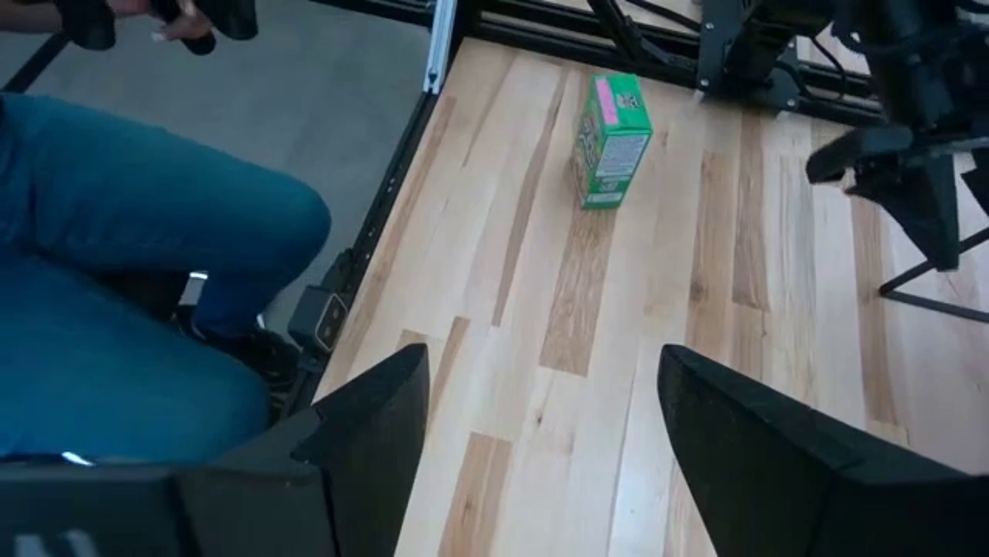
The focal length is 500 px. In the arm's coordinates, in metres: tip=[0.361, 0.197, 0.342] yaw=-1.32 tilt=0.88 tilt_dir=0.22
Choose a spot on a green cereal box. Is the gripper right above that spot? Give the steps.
Green cereal box: pixel (615, 129)
Where the gripper would land: (500, 514)
Error right in the picture: about 0.097 m
Error up in the picture: about 0.298 m
Picture right, in the arm's axes = (cos(yaw), sin(yaw)) = (cos(-1.32), sin(-1.32)) = (0.248, -0.969)
Picture up, in the arm's axes = (-sin(yaw), cos(yaw)) = (0.969, 0.248)
Move = error right * picture right + error up * picture up = 0.097 * (0.248, -0.969) + 0.298 * (0.969, 0.248) = (0.313, -0.020) m
Target = tip + move = (0.361, 0.197) + (0.313, -0.020) = (0.674, 0.177) m
Distance to move = sqrt(0.313^2 + (-0.020)^2) = 0.314 m
Lined up (within 0.02 m)? 0.314 >= 0.02, so no
